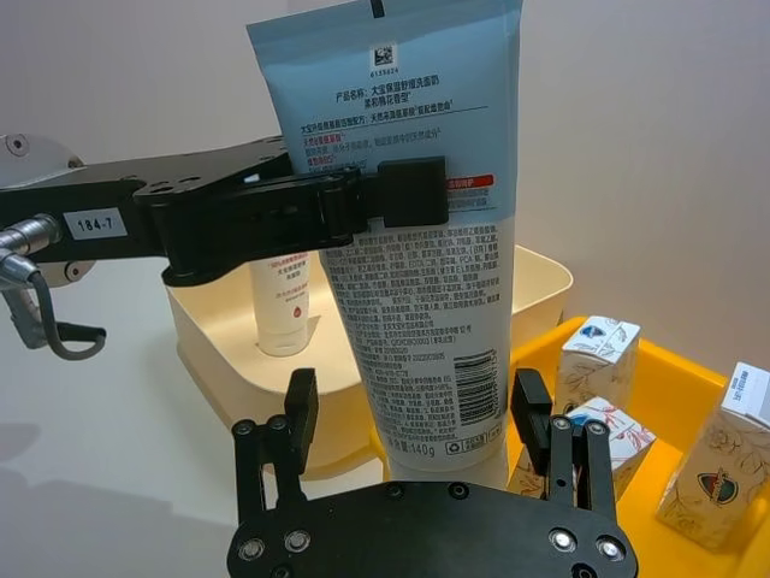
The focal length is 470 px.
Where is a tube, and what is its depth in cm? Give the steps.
Position in the image: (279, 279)
Edges: (254, 308), (309, 303)
Apparent size = √((309 − 254)² + (308 − 303)²) = 55 px
Real size ≈ 5.0 cm
Depth = focal length × real size / apparent size = 470 × 5.0 / 55 = 42.7 cm
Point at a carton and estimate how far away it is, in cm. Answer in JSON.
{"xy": [720, 478], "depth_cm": 26.9}
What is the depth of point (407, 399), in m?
0.160
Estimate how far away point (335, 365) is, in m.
0.445
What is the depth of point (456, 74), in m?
0.115
